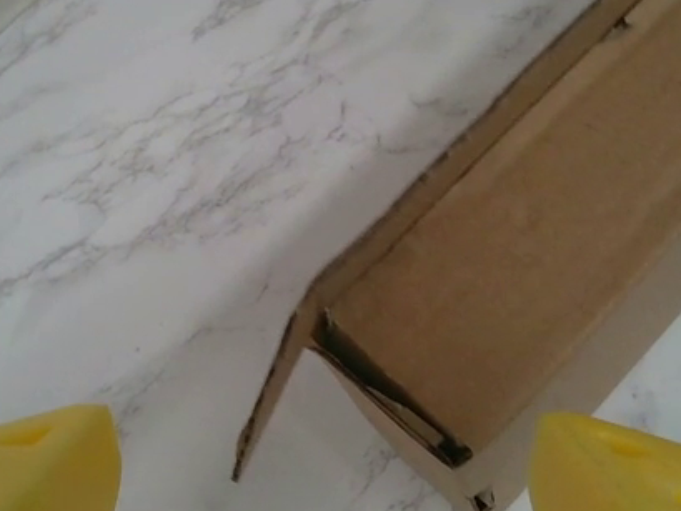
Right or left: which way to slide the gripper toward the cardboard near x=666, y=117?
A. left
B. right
B. right
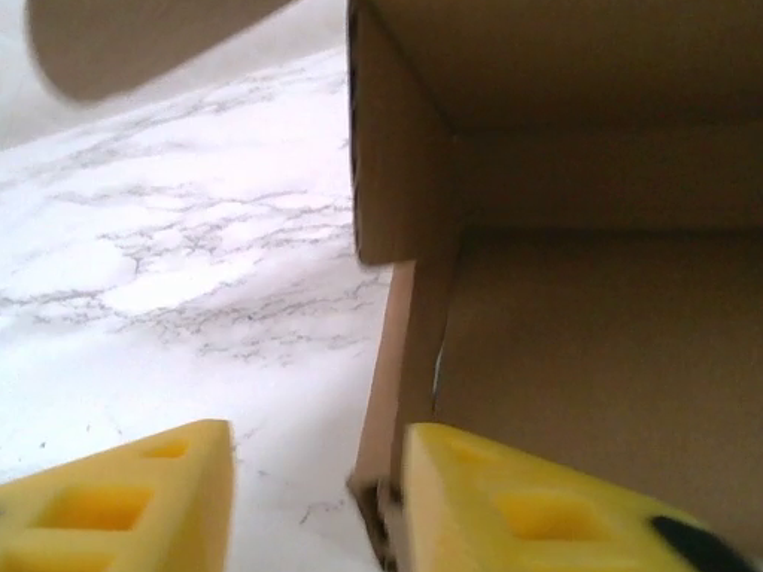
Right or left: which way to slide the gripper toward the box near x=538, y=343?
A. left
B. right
B. right
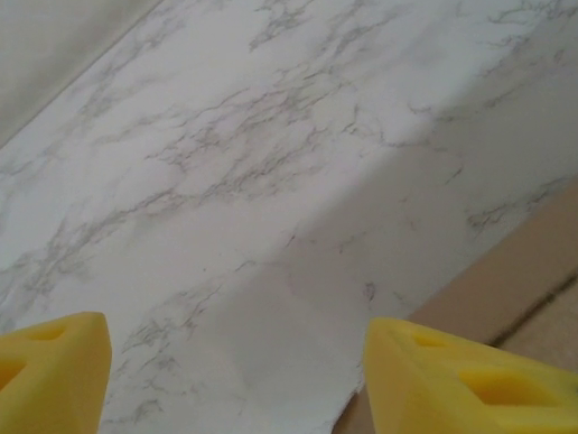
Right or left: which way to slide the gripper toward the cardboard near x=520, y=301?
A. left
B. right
B. right
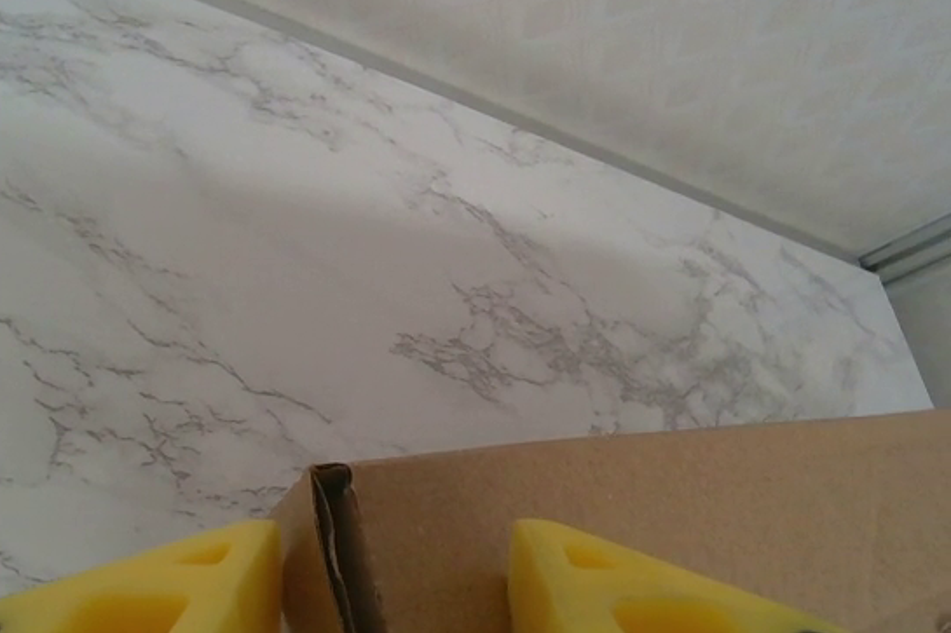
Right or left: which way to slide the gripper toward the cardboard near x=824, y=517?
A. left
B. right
B. right
